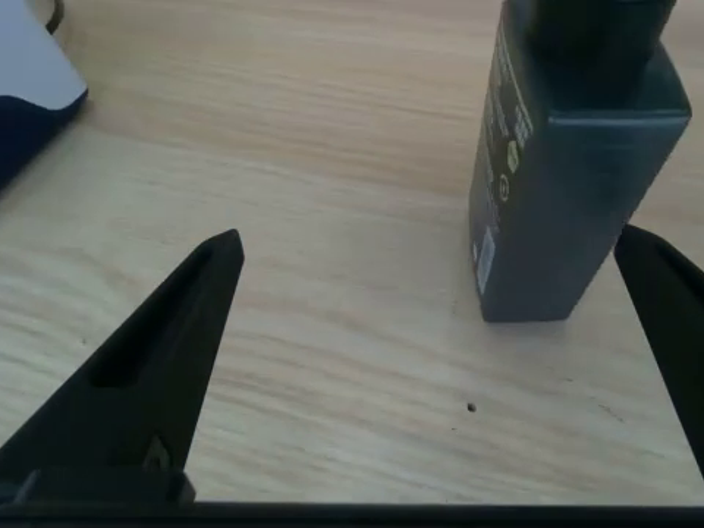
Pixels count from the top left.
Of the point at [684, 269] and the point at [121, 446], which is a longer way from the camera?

The point at [684, 269]

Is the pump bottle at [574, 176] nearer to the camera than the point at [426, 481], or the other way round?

The pump bottle at [574, 176]

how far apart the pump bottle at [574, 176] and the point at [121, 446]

0.111 meters

